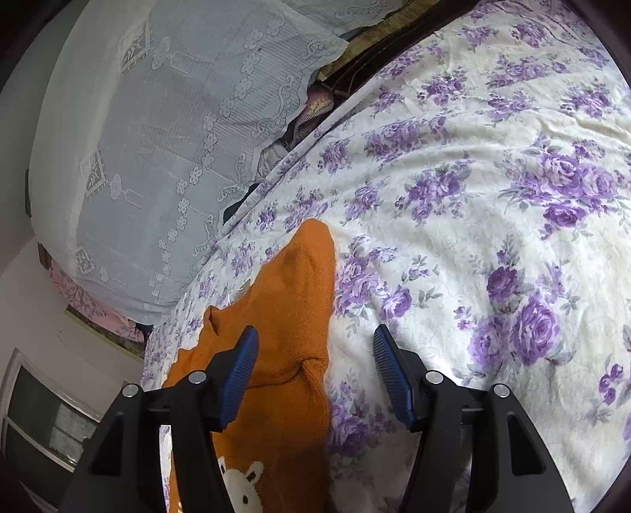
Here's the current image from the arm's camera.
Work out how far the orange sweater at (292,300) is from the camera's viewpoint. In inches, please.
The camera is 7 inches from the orange sweater at (292,300).
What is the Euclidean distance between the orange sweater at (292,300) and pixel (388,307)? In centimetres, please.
Just about 7 centimetres.
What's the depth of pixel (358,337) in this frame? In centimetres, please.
I'd estimate 13 centimetres.
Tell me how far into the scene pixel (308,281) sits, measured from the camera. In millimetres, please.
Close to 169 millimetres.
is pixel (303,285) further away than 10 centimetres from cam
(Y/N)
Y
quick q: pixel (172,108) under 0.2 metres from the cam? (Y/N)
N
